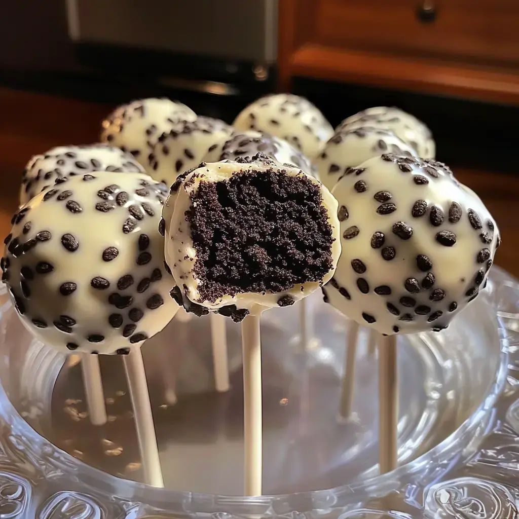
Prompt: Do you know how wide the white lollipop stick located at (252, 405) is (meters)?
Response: 0.004m.

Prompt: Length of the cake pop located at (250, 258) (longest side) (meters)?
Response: 0.073m.

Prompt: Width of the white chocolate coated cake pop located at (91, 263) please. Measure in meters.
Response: 0.039m.

